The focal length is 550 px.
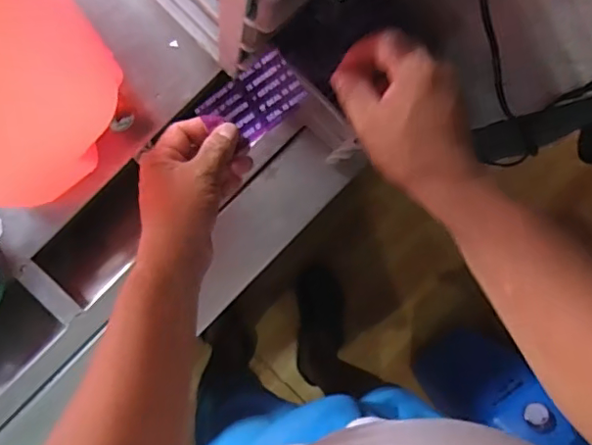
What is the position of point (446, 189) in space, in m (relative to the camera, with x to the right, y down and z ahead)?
(0.095, -0.021, 0.352)

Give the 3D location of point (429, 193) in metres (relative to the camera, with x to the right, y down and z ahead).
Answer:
(0.086, -0.019, 0.360)

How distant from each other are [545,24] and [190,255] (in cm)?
31.4

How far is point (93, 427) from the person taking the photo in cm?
31.1

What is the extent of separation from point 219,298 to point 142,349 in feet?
0.783

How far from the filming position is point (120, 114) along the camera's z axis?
1.676 ft

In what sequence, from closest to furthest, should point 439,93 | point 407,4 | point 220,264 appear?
1. point 439,93
2. point 407,4
3. point 220,264

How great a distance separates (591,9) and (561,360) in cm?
22.8

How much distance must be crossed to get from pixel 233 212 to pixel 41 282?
0.211 meters

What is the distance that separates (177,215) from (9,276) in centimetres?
29.0

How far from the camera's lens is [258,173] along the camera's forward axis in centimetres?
58.7

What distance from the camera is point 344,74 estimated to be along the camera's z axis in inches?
15.53

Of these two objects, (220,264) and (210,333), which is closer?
(220,264)

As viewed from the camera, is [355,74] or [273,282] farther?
[273,282]

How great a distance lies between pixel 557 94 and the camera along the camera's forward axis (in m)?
0.472

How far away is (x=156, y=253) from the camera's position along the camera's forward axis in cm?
37.0

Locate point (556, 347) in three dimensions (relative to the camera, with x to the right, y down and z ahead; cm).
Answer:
(15.2, 7.3, 32.9)

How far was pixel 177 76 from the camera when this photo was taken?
0.576 meters

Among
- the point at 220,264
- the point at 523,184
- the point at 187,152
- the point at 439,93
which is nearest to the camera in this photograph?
the point at 439,93

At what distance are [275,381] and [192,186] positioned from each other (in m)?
0.889

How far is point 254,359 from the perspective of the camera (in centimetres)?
118.8

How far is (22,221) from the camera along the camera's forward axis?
56.8 centimetres

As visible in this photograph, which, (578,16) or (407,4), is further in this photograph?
(407,4)
